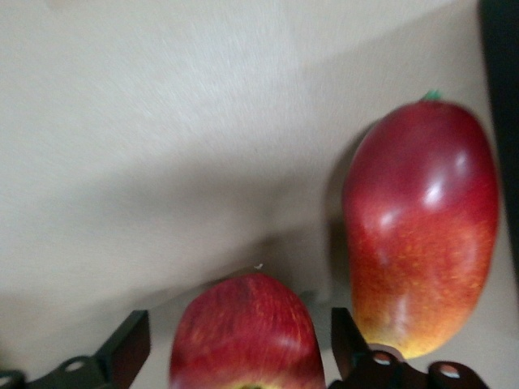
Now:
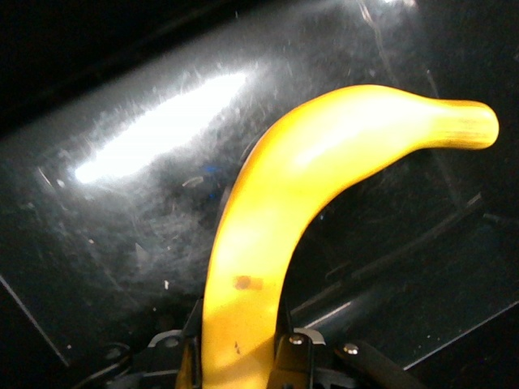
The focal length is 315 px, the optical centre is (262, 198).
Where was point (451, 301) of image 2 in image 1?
out of view
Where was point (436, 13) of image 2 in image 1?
out of view
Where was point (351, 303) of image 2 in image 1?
out of view
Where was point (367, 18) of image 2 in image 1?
out of view
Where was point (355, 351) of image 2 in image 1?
on the gripper
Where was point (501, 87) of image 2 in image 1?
out of view
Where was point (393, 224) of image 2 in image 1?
out of view
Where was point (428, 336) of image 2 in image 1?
out of view
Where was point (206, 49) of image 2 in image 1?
out of view
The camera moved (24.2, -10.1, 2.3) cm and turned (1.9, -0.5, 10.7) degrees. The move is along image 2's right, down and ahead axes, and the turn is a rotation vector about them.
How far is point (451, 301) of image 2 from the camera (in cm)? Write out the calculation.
In image 1: out of view, so can't triangulate
Estimated depth ≈ 18.1 cm
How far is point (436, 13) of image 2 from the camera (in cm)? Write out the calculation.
In image 1: out of view, so can't triangulate
Estimated depth ≈ 15.6 cm
